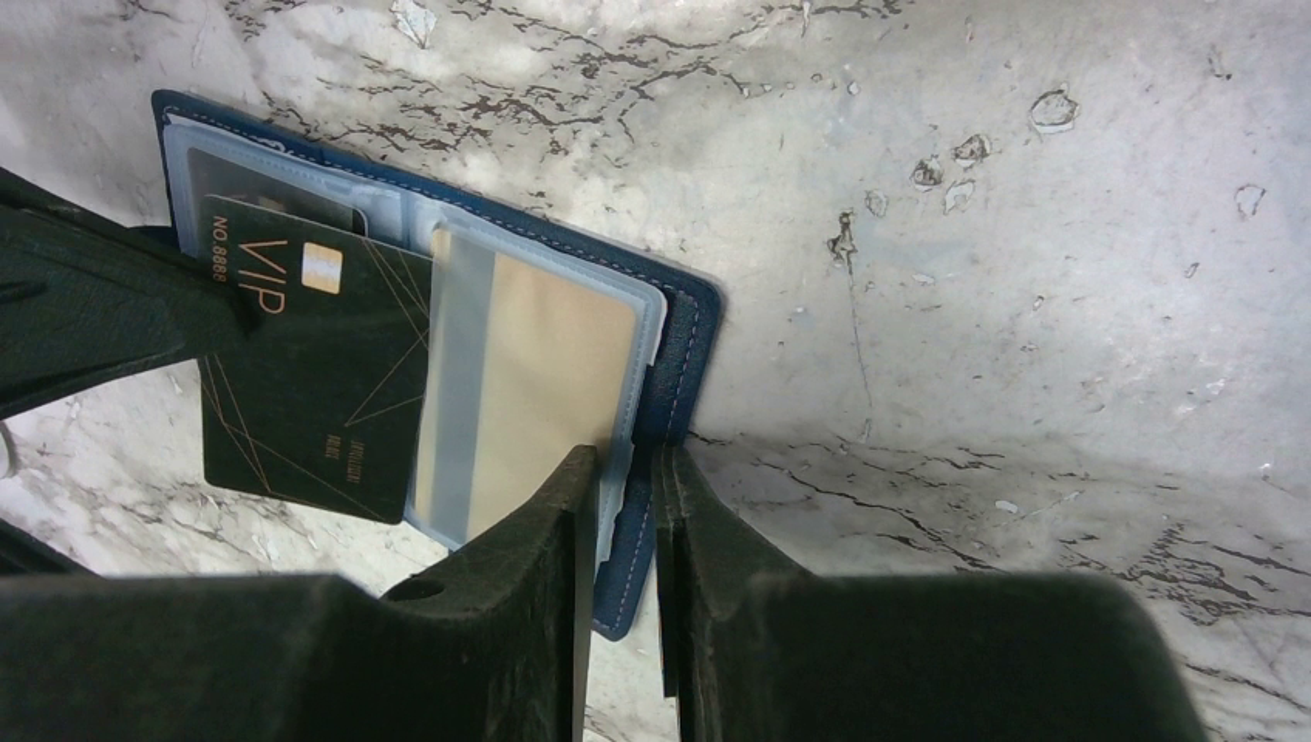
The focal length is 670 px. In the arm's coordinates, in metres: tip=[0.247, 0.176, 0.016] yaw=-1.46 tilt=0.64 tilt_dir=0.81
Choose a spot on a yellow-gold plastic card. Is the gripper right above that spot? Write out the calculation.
Yellow-gold plastic card: pixel (534, 387)
Where the gripper would land: (633, 454)
Offset right in the image ≈ -0.024 m
Offset up in the image ≈ 0.013 m
Image right, in the arm's axes = (cos(yaw), sin(yaw)) = (cos(-1.46), sin(-1.46)) = (0.111, -0.994)
Image up, in the arm's axes = (-sin(yaw), cos(yaw)) = (0.994, 0.111)
Move = offset right * image right + offset up * image up = -0.024 * (0.111, -0.994) + 0.013 * (0.994, 0.111) = (0.010, 0.025) m
Target = tip + move = (0.247, 0.176) + (0.010, 0.025) = (0.257, 0.201) m
Distance to move = sqrt(0.010^2 + 0.025^2) = 0.027 m
Lined up (within 0.02 m)? 0.027 >= 0.02, so no
